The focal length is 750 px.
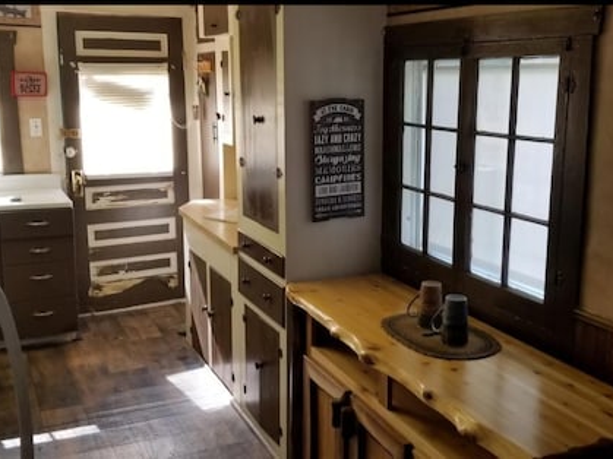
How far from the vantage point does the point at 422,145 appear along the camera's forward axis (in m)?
2.89

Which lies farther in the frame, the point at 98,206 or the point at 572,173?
the point at 98,206

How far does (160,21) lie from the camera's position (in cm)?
514

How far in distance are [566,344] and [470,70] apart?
37.7 inches

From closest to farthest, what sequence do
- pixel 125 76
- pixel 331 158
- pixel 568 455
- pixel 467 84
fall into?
pixel 568 455 < pixel 467 84 < pixel 331 158 < pixel 125 76

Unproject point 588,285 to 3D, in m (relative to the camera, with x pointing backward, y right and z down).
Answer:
(-2.11, 0.81, 0.16)

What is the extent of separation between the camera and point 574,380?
2.04 m

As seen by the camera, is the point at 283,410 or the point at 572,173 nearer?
the point at 572,173

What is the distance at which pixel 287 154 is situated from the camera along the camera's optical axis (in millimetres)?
2960

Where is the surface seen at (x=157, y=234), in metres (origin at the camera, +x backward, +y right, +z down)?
(-5.48, -1.06, 0.04)

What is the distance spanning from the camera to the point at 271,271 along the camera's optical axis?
10.4ft

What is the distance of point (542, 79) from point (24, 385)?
5.89 feet

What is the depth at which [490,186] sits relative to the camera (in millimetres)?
2490

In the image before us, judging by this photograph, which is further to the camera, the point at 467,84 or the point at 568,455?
the point at 467,84

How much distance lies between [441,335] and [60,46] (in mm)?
3606

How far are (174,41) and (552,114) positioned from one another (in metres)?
3.57

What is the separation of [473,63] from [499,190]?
436 millimetres

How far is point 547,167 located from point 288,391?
4.84 ft

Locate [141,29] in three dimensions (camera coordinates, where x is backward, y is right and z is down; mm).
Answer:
(-5136, -1098, -1334)

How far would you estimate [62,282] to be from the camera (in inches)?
186

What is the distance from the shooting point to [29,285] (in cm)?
467

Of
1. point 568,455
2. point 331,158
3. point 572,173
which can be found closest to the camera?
point 568,455

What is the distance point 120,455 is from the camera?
11.3 ft
